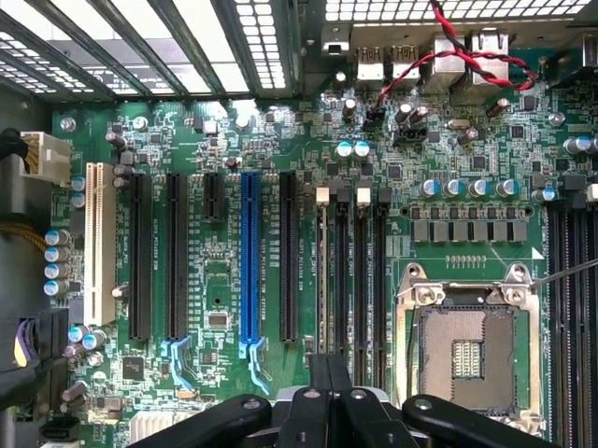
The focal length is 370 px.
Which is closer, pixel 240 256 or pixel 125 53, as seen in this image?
pixel 125 53

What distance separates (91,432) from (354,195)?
19.7 centimetres

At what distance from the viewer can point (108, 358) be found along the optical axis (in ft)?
0.671

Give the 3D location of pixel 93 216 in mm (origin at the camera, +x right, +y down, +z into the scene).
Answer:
(-108, -6, 192)

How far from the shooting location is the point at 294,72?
17.7 centimetres

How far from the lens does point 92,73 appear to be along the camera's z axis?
6.94 inches

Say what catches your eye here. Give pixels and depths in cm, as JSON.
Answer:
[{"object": "open CPU socket", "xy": [464, 355], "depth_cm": 19.6}, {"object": "ram", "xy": [324, 281], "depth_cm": 19.6}]

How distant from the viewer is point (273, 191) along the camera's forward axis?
20.4cm

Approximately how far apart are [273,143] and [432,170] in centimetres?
8.9

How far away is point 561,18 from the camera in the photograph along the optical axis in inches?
6.47

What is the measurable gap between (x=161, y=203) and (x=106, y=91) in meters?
0.066

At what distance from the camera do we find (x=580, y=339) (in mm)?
193

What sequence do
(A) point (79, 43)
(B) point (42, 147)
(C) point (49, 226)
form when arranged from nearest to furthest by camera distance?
1. (A) point (79, 43)
2. (B) point (42, 147)
3. (C) point (49, 226)

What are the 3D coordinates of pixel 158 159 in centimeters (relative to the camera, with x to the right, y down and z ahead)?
(-7.9, -3.9, 20.7)

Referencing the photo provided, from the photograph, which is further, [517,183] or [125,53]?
[517,183]

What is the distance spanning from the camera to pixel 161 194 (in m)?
0.206

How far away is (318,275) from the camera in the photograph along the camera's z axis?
202 mm

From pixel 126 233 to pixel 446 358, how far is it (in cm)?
18.8
